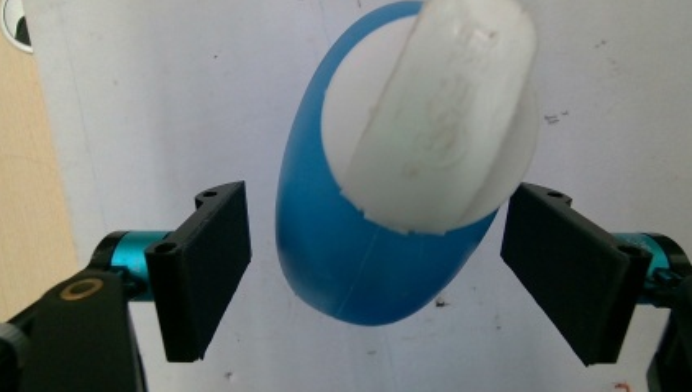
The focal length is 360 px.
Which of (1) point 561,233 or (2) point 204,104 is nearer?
(1) point 561,233

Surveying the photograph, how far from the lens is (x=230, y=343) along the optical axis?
0.811 ft

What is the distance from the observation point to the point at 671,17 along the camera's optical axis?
233mm

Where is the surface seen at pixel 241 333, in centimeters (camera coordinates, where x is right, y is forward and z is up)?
(-7.2, 24.7, -9.6)

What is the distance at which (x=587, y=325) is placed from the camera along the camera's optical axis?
0.249 ft

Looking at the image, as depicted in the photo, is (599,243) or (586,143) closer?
(599,243)

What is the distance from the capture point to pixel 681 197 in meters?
0.235

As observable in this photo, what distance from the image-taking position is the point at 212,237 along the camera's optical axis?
0.083 m

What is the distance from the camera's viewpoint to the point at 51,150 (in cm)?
26.8

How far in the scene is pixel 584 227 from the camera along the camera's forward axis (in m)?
0.079

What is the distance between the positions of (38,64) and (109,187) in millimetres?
99

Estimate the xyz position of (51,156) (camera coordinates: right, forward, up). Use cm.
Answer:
(-22.4, 26.8, 3.0)

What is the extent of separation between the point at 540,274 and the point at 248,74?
216 mm

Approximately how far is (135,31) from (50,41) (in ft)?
0.199

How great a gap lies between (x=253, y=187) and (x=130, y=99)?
0.106 m

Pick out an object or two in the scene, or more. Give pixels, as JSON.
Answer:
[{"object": "bottle", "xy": [343, 261]}]

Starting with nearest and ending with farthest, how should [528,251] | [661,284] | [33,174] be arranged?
[661,284] < [528,251] < [33,174]

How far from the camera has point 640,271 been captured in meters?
0.068
